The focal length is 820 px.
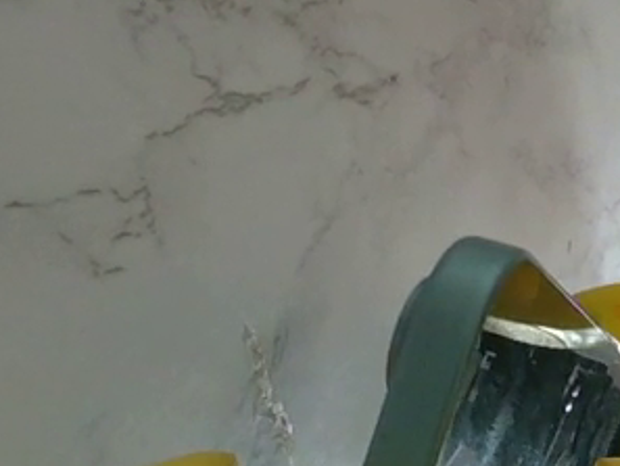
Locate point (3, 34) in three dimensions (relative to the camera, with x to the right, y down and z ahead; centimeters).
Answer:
(-4.1, -2.7, 11.6)

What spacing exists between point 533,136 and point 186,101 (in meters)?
0.183

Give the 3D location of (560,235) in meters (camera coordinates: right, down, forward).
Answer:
(0.106, 0.001, 0.335)

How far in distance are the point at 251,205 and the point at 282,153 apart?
14 mm

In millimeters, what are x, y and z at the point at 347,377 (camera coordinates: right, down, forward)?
(10, 35, 201)

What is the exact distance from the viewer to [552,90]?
1.014ft

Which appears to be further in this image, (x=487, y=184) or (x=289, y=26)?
(x=487, y=184)

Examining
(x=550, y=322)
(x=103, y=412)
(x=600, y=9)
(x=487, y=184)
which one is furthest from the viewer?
(x=600, y=9)

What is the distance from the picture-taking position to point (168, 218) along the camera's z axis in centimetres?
14.4

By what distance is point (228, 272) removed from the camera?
0.159 metres

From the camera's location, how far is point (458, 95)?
23.8 cm

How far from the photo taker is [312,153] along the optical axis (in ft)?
0.586

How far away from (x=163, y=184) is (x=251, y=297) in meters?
0.034

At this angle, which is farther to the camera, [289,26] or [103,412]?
[289,26]

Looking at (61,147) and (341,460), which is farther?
(341,460)

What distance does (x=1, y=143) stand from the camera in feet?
0.383

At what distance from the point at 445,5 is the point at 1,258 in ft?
0.490

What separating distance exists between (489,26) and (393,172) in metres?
0.074

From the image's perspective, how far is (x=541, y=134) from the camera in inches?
11.99

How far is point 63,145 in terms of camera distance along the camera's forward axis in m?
0.125

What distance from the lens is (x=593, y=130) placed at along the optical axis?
364 mm

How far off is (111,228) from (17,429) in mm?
33

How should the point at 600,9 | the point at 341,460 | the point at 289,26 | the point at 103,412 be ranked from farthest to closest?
1. the point at 600,9
2. the point at 341,460
3. the point at 289,26
4. the point at 103,412
